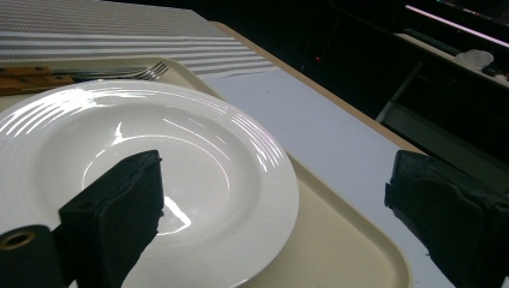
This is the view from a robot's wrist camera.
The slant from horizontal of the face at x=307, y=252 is 2°.
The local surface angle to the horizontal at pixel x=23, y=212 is 22°.
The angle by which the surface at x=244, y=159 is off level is 54°.
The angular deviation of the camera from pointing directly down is 57°.
